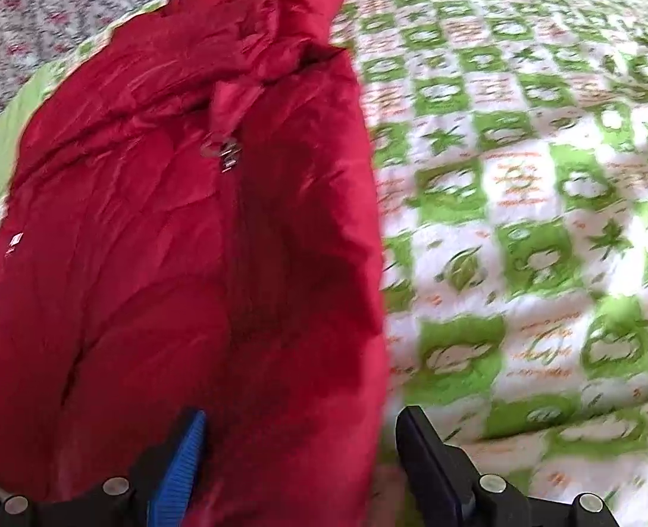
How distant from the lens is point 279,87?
23.7 centimetres

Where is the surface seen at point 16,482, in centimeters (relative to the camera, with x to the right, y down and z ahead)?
(-23.5, 15.8, 16.5)

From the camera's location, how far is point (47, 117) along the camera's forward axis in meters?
0.32

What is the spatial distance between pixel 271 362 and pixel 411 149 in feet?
0.50

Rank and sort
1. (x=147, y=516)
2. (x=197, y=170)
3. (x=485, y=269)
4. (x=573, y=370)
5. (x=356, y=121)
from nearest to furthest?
(x=147, y=516), (x=573, y=370), (x=485, y=269), (x=356, y=121), (x=197, y=170)

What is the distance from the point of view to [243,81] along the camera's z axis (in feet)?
0.84

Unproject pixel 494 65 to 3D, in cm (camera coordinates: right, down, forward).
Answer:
(13.0, -15.5, 22.8)

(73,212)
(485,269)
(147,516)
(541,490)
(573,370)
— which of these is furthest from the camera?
(73,212)

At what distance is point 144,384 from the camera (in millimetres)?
141

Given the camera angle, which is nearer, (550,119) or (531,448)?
(531,448)

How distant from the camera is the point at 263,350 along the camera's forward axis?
0.12 meters

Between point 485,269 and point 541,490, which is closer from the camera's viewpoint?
point 541,490

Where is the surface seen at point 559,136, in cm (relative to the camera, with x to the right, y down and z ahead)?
(13.4, -7.7, 16.9)

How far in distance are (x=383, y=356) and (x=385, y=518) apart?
0.172ft

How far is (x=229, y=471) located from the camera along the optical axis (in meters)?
0.09

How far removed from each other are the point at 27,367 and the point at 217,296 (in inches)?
8.15

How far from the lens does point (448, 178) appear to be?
181 millimetres

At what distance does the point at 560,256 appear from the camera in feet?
0.47

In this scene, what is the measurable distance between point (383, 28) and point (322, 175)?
0.24 meters

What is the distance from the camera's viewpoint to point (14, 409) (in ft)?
0.65

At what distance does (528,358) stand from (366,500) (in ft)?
0.27

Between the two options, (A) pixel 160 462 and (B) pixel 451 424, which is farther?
(B) pixel 451 424

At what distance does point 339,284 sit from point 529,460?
88mm
